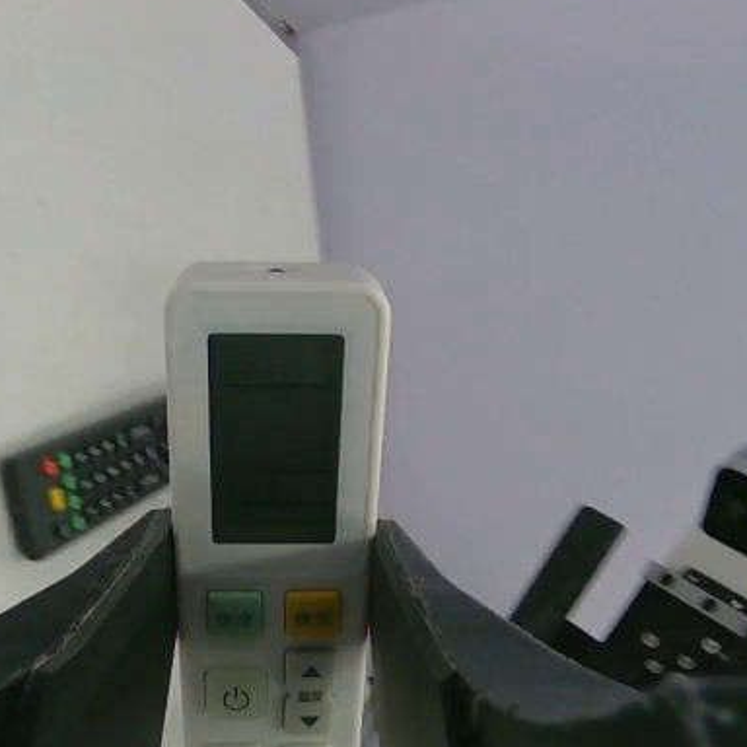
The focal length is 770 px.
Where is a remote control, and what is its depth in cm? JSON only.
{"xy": [71, 483], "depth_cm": 34.6}
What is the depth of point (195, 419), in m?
0.120
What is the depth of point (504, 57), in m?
0.761
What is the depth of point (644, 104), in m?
0.729
